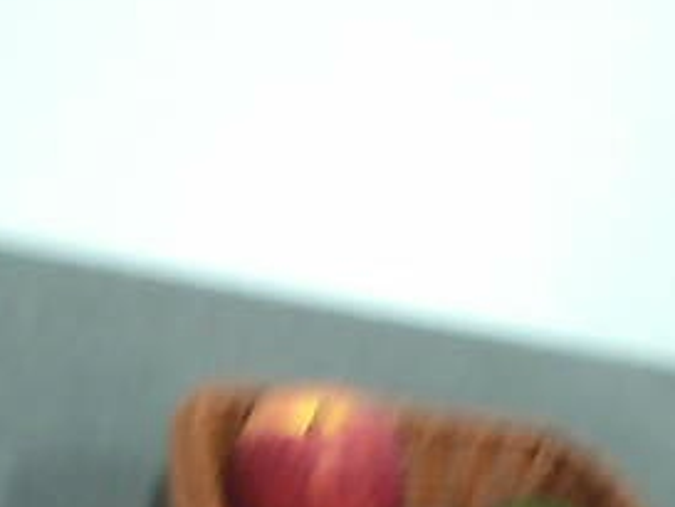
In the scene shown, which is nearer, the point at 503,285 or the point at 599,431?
the point at 599,431

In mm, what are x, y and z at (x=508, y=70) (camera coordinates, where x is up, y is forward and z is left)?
(121, 754, -113)

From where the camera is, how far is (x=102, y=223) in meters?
0.75

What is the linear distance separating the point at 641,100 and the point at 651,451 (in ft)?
0.80

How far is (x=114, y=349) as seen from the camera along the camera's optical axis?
640 mm

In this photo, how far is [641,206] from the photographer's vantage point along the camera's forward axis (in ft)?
2.64

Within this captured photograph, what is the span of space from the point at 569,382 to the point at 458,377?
0.09 meters

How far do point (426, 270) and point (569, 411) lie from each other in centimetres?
14.6

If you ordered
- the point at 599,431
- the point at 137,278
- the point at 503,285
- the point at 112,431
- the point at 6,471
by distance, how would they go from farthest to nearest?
the point at 503,285, the point at 137,278, the point at 599,431, the point at 112,431, the point at 6,471

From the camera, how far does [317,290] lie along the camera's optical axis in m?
0.79

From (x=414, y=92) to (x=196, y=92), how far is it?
14.2 cm

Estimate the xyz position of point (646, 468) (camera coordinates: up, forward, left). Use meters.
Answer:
(-0.129, 0.665, -0.186)

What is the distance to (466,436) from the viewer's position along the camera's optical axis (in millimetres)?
496

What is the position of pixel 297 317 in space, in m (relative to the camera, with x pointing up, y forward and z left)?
(-0.044, 0.764, 0.027)

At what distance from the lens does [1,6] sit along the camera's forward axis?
0.69 m

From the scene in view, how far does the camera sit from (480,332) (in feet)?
2.70

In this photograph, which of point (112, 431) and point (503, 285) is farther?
point (503, 285)

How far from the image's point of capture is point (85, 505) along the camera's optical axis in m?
0.48

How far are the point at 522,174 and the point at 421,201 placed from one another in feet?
0.24

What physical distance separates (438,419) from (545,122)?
13.21 inches

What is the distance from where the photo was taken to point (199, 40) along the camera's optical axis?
0.72 m

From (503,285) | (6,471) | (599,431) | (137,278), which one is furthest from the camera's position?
(503,285)
